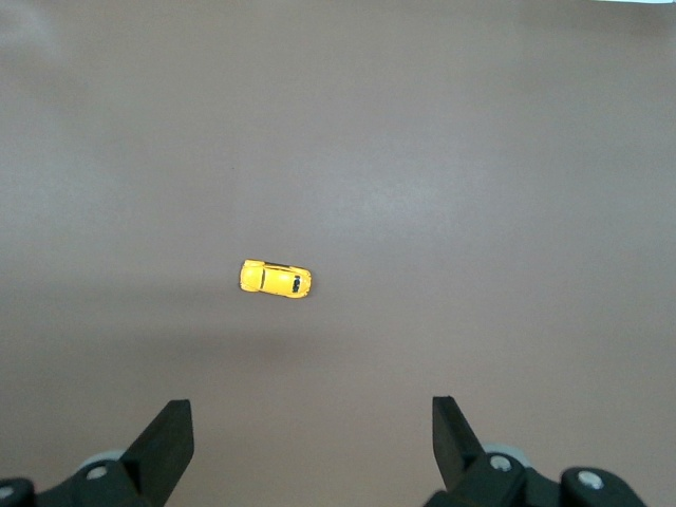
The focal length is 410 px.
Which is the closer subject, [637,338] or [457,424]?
[457,424]

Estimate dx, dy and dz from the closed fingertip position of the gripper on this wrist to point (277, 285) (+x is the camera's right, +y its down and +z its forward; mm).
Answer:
(-81, -15, 430)

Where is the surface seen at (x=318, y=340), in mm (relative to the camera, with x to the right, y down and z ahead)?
(-34, 133, 636)

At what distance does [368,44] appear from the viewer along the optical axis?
617 mm

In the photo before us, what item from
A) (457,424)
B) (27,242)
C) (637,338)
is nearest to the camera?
(457,424)

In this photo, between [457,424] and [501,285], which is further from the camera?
[501,285]

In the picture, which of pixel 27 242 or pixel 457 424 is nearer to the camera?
pixel 457 424

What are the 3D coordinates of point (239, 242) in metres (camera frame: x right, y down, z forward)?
(-0.155, -0.020, 0.625)

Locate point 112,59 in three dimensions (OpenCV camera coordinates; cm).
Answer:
(-34.2, -29.3, 60.6)

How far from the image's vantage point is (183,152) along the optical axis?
0.62 metres

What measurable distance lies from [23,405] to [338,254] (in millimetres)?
536

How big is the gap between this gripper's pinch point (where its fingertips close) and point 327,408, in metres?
0.51

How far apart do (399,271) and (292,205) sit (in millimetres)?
195

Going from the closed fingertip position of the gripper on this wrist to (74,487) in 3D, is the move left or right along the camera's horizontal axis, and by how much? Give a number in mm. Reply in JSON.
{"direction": "left", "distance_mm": 54}

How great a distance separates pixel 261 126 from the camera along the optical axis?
2.026 feet

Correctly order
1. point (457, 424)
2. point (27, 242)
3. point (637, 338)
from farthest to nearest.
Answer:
point (637, 338)
point (27, 242)
point (457, 424)

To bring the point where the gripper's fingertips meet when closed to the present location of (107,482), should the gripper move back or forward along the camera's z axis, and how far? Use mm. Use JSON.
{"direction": "back", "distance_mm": 64}

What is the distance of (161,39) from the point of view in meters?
0.61

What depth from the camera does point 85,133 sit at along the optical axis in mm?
610

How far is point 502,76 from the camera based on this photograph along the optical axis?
62.6cm

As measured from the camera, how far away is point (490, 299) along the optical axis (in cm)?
64.1

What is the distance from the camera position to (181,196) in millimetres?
619

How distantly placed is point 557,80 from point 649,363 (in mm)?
476

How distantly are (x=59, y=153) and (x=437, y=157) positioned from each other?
1.880 feet

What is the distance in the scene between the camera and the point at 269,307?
24.87 inches

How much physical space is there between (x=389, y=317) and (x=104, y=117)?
52.9 cm

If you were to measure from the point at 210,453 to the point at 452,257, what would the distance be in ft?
1.60
